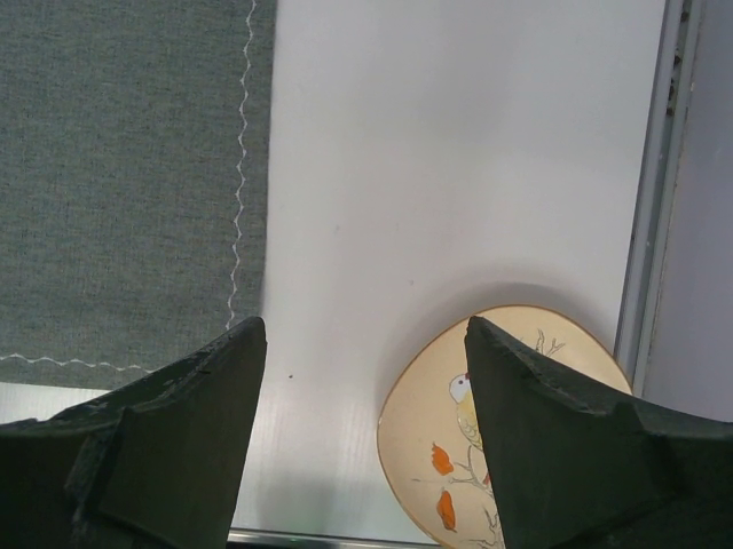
> Check which of the plate at (430, 424) and the surface at (559, 422) is farther from the camera.
The plate at (430, 424).
> From this vantage point, how far off is the surface at (490, 348)?
Approx. 0.120 m.
> How far from the camera would you say the surface at (565, 395) is?
Approx. 0.083 m.
> how far away is the surface at (97, 81) from the camera in this shot
Approx. 0.332 m.
> Compare the depth of the surface at (578, 452) and the surface at (340, 79). Which is farther?
The surface at (340, 79).
> distance the plate at (430, 424) and the surface at (97, 81)
Approx. 0.366 m.
> How much distance separates the camera from the surface at (441, 84)?
Approx. 0.348 m.
